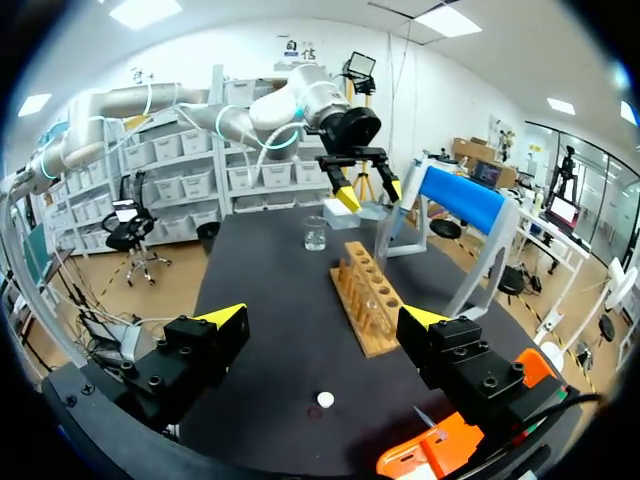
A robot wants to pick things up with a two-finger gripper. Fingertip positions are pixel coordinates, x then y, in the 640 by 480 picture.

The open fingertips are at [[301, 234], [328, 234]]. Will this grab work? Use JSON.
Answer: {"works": true}

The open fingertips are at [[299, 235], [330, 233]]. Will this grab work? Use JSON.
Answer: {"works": true}

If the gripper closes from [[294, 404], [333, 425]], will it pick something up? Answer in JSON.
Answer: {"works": false, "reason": "misses"}

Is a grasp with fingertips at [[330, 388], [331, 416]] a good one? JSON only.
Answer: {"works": true}

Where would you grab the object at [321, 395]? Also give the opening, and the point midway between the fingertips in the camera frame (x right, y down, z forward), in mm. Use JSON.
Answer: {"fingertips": [[311, 402], [340, 403]], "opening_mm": 41, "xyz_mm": [2, 242, 230]}

